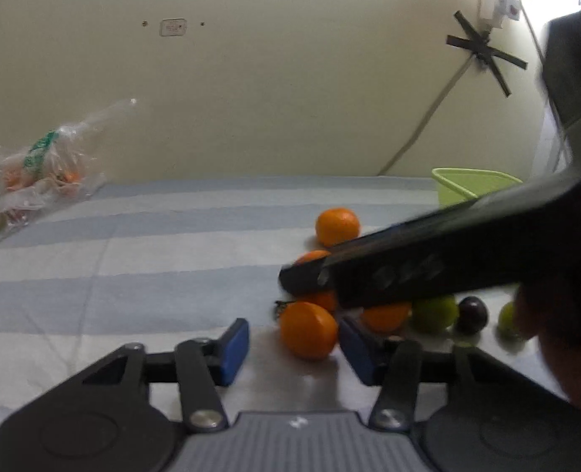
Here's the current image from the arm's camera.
How far do you reckon the surface at 174,396 is from the dark plum at pixel 473,309? Reply in plain English.

18.3 cm or so.

Is it the dark plum at pixel 473,309 or the surface at 397,384 that's farther from the camera? Reply in plain English.

Farther: the dark plum at pixel 473,309

At what distance from the camera does the surface at 371,301 appear? Reply in plain English.

Looks like 10.0 cm.

Given 15 cm, is the surface at 83,228 nearer the camera than that?

No.

What is the depth separation between the surface at 184,362 and the surface at 174,396, the farther of the two? Reply in plain English.

Approximately 4.7 cm.

From the camera, how far is the surface at 477,384? Reply in plain English.

Maybe 6.3 cm.

